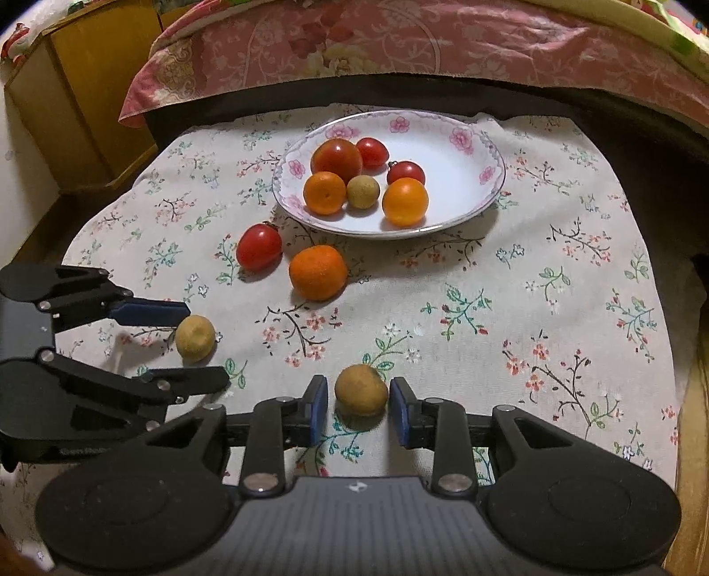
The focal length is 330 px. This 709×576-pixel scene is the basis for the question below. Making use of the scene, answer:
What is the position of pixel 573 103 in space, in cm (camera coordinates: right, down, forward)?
(24.6, -23.4, 26.4)

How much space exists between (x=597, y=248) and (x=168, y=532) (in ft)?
0.93

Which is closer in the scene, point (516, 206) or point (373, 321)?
point (373, 321)

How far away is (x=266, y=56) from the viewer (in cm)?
32.1

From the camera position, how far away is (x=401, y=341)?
0.626ft

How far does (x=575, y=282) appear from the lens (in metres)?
0.19

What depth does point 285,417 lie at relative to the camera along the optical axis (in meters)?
0.10

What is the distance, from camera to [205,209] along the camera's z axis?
11.44 inches

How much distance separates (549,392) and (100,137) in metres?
1.01

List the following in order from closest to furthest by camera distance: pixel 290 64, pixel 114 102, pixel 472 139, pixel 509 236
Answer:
pixel 509 236 → pixel 472 139 → pixel 290 64 → pixel 114 102

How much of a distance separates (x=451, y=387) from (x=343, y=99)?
36.1cm

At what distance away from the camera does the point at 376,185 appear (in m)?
0.24

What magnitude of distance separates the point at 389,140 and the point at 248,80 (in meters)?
0.23

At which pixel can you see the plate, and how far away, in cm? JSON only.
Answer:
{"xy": [488, 146], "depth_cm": 23.9}

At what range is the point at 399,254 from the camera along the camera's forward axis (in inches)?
8.78

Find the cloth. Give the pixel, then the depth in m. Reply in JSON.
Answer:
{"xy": [554, 288], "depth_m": 0.193}

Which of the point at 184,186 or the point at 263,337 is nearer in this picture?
the point at 263,337

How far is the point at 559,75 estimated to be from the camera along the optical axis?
9.44 inches

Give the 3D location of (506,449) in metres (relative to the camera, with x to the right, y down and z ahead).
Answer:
(0.036, 0.034, 0.069)

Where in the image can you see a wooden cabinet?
(88, 89)
